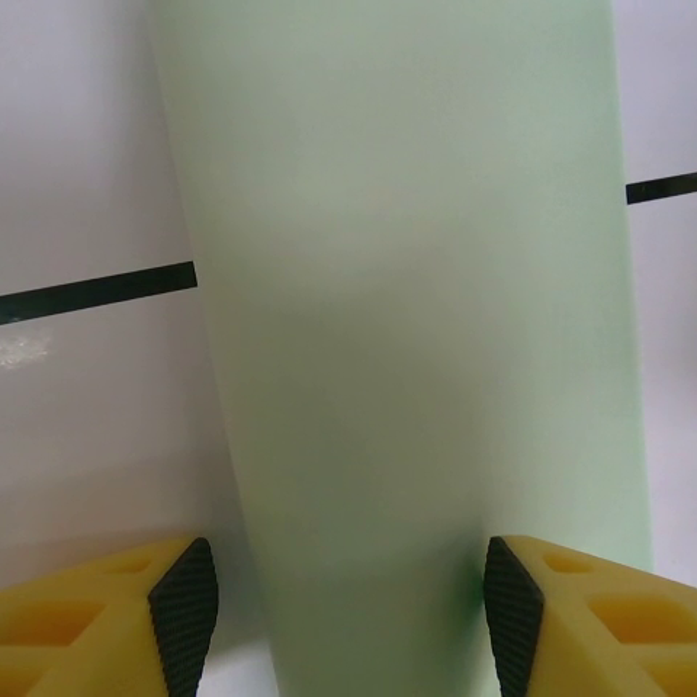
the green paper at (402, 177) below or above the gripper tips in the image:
above
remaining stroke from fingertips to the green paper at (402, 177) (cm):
3
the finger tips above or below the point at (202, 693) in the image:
above
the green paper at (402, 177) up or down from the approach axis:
up
